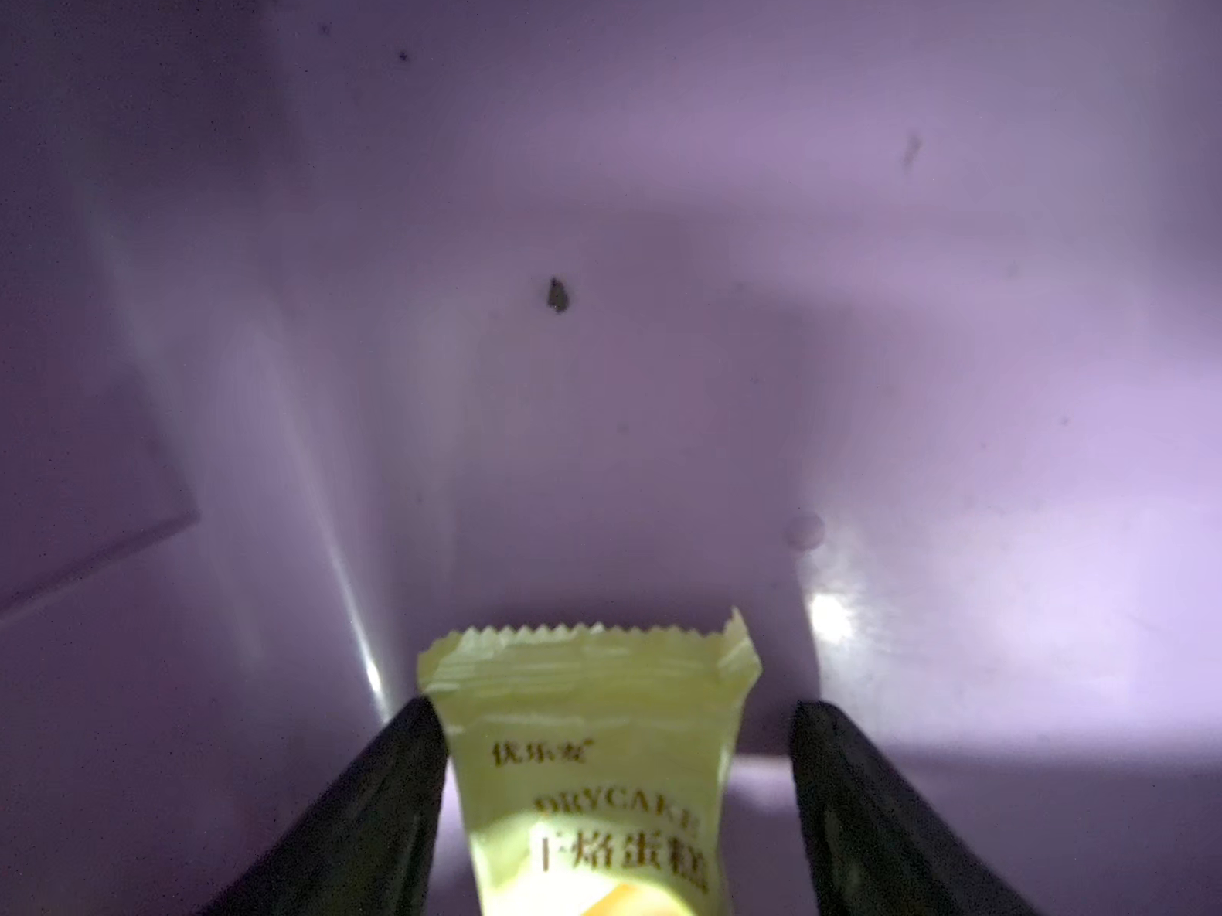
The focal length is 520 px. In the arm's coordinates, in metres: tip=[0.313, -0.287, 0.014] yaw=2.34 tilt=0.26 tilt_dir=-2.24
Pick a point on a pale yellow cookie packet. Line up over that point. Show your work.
Pale yellow cookie packet: pixel (594, 760)
Spot straight below the gripper: (622, 736)
Error right in the image ~ -0.004 m
Error up in the image ~ 0.006 m, after correcting for the viewing angle (in raw pixels, the point is below the landing spot)
Image right, in the arm's axes = (cos(yaw), sin(yaw)) = (cos(2.34), sin(2.34)) = (-0.696, 0.718)
Image up, in the arm's axes = (-sin(yaw), cos(yaw)) = (-0.718, -0.696)
Move = error right * image right + error up * image up = -0.004 * (-0.696, 0.718) + 0.006 * (-0.718, -0.696) = (-0.002, -0.007) m
Goal = tip + move = (0.313, -0.287) + (-0.002, -0.007) = (0.311, -0.294) m
Length of the move = sqrt((-0.002)**2 + (-0.007)**2) = 0.007 m
Already lined up (within 0.02 m)? 0.007 < 0.02, so yes
